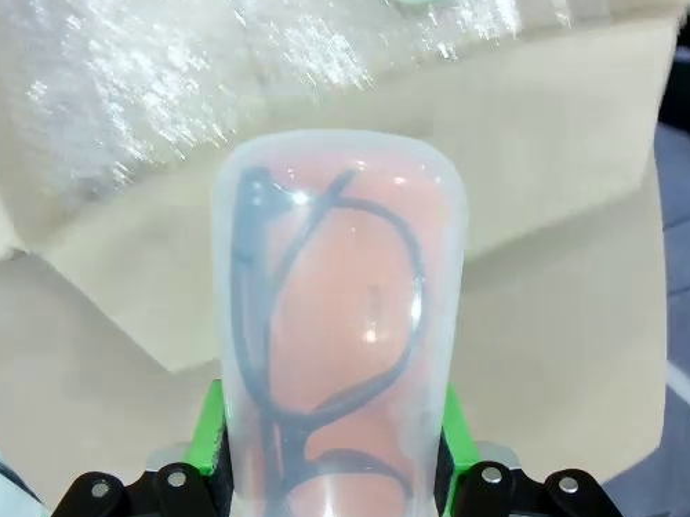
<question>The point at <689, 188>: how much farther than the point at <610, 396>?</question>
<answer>The point at <689, 188> is 95.9 cm farther back.</answer>
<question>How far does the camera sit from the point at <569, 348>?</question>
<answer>Depth: 38.5 cm.</answer>
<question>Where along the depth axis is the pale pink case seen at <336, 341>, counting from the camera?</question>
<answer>The pale pink case seen at <336, 341> sits about 11.0 cm away.</answer>
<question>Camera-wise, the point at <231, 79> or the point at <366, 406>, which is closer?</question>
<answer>The closer one is the point at <366, 406>.</answer>
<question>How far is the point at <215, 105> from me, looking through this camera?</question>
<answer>That's 27.8 cm.</answer>
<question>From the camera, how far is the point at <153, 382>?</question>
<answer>It's 33.8 cm away.</answer>
